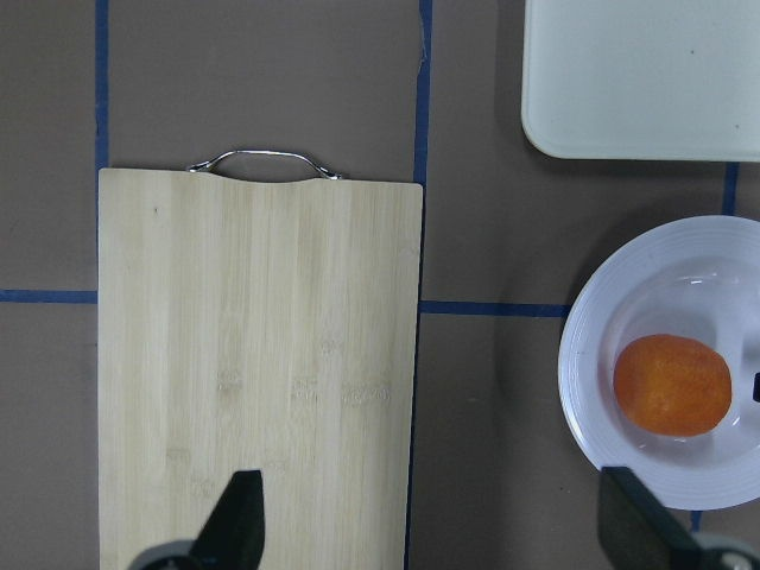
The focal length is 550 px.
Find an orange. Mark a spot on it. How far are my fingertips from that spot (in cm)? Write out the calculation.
Where the fingertips would meet: pixel (425, 484), depth ≈ 16.0 cm
Orange: pixel (671, 379), depth ≈ 37.1 cm
Ahead = object depth − fingertip depth = 37.1 − 16.0 = 21.1 cm
Right of the fingertips ≈ 18.2 cm
Down from the fingertips ≈ 0.5 cm
Distance = √(ahead² + right² + down²) = √(21.1² + 18.2² + 0.5²) = 27.9 cm
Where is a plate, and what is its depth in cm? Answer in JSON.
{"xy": [684, 279], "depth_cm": 41.6}
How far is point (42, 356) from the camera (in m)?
0.434
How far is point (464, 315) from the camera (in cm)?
43.3
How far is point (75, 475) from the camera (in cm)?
44.3
